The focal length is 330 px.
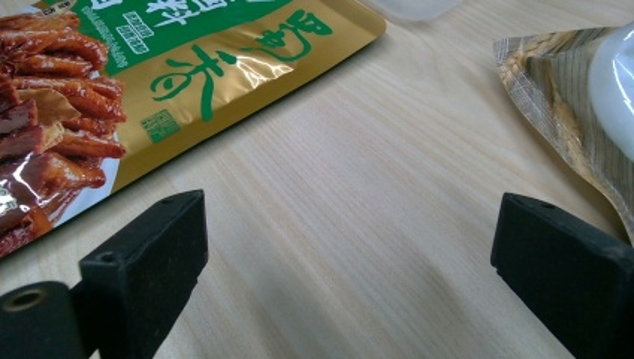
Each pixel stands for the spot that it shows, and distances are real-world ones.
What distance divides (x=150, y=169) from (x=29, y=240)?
0.158ft

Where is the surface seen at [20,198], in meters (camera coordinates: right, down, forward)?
(-0.116, 0.007, 0.126)

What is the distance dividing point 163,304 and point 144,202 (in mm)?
81

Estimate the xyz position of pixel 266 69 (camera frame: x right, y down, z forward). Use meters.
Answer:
(-0.025, -0.055, 0.164)

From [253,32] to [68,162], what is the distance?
0.109 m

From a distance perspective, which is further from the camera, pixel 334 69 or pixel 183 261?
pixel 334 69

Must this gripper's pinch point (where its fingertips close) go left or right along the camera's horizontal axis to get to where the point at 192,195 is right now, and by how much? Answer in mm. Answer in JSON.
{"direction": "left", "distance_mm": 41}

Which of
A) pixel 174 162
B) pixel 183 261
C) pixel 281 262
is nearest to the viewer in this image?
pixel 183 261

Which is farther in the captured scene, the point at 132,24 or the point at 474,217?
the point at 132,24

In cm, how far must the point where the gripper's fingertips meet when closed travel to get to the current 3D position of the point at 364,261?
2.6

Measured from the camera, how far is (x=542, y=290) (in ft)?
0.245

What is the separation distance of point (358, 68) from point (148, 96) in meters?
0.105

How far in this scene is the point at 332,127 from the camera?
0.500ft

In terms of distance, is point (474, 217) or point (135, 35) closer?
point (474, 217)

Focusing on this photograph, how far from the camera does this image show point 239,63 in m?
0.164

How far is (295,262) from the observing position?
0.121m

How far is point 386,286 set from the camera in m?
0.115

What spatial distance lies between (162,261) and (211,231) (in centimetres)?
6.3

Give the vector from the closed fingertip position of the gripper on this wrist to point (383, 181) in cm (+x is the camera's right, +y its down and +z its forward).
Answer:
(1.9, -0.6, 2.5)

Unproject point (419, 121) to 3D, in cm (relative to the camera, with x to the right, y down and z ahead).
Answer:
(4.8, -2.7, 15.3)

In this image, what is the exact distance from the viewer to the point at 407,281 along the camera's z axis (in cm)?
11.6

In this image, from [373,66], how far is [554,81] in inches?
3.22

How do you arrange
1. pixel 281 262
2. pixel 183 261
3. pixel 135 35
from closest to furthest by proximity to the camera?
pixel 183 261 < pixel 281 262 < pixel 135 35

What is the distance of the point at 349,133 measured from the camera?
151 mm

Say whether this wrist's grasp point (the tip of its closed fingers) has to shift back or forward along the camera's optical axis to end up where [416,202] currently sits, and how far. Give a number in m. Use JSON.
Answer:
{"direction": "forward", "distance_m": 0.019}

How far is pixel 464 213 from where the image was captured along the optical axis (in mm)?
129

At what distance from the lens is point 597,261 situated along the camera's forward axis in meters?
0.060
